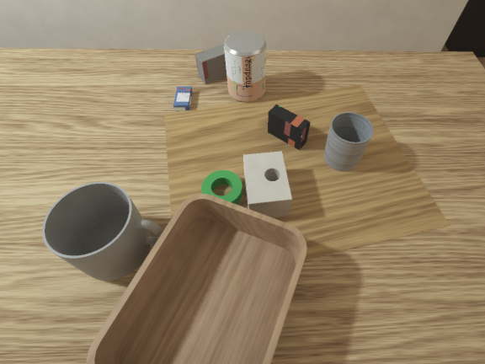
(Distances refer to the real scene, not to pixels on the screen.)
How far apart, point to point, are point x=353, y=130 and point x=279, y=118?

12.4 cm

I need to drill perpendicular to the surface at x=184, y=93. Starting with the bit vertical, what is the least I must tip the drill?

1°

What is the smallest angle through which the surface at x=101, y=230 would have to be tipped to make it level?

0°

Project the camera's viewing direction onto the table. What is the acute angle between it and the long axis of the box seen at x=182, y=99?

4°

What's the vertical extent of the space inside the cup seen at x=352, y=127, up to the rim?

6.8 cm

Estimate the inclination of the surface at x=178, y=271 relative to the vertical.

90°

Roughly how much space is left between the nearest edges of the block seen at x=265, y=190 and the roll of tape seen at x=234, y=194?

0.6 cm

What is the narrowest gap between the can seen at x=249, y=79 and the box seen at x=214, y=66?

2.5 cm

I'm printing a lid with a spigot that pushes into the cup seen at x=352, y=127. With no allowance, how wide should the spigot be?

6.0 cm

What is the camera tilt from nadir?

33°

